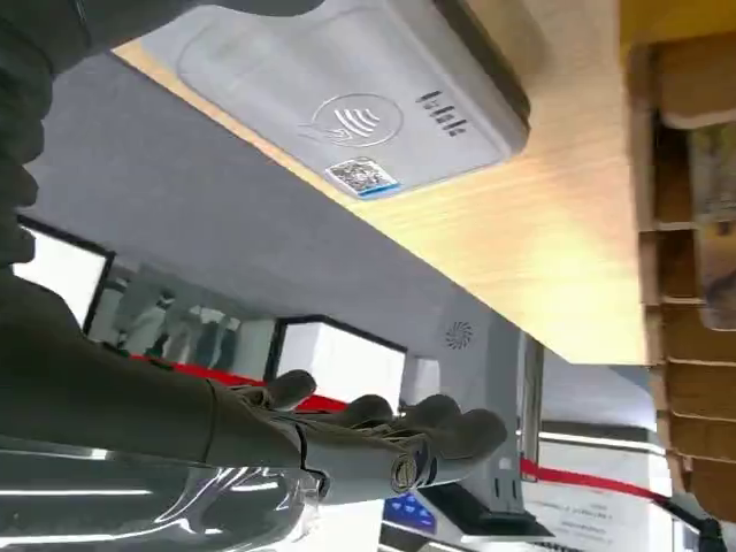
Operator: Distance from point (583, 33) to point (340, 86) (cm)? Answer in JSON.
Robot: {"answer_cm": 8.1}
Operator: Measure how far point (415, 377) and point (713, 339) are from each other. In cm, please. Answer in JSON.
Robot: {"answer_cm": 443.6}
Operator: How far does point (583, 33) lie from the point of view of this shot (cm)? Answer in JSON.
Robot: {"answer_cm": 16.2}
Operator: Distance from camera: which is greater, point (292, 40) or point (415, 377)? Answer in JSON.
Robot: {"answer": "point (415, 377)"}
Operator: Give an estimate of the distance between point (292, 40) and point (377, 114). In cm, please. Answer in JSON.
Robot: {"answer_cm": 3.8}
